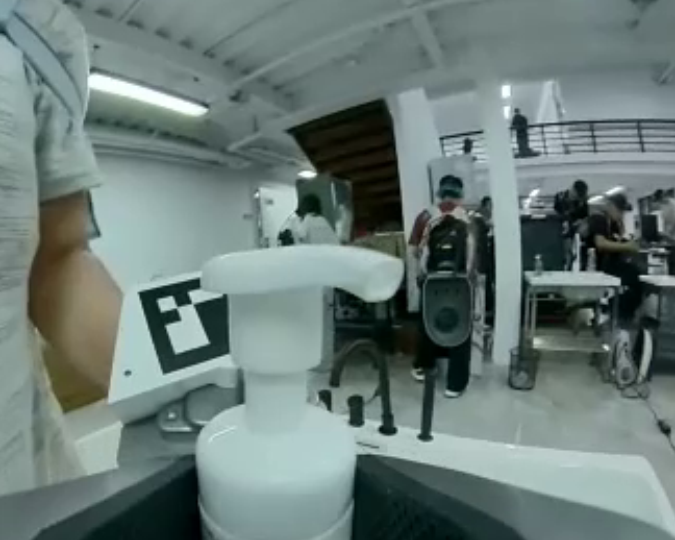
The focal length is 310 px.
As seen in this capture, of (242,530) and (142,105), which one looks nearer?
(242,530)

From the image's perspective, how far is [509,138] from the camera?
2.55 meters

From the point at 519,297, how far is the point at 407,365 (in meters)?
1.15

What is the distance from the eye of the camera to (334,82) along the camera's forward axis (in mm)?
3173

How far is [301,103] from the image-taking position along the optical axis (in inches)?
133.65

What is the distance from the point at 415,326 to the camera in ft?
10.11

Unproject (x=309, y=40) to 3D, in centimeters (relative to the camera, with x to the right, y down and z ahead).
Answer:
(-17.5, -198.6, 244.4)

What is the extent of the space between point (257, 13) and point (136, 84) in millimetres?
1049

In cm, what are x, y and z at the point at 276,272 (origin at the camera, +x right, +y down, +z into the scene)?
(-1.3, 0.0, 6.7)

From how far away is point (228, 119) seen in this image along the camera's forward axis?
11.401 feet

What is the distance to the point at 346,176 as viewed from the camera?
14.518 feet

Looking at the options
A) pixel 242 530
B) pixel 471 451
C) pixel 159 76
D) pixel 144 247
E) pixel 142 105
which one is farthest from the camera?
pixel 144 247

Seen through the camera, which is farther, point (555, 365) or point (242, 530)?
point (555, 365)

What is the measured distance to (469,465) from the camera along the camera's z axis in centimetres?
69.3

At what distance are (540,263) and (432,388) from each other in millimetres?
2381

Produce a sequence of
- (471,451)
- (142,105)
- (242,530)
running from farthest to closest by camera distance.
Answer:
(142,105)
(471,451)
(242,530)

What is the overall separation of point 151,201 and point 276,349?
13.489 feet

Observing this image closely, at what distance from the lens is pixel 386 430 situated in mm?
818

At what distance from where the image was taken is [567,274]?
8.057ft

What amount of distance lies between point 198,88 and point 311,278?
3.51 meters

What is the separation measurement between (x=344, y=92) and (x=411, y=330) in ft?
8.28

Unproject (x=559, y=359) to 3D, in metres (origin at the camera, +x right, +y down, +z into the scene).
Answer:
(2.061, 0.759, 2.600)

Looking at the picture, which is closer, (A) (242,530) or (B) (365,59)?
(A) (242,530)
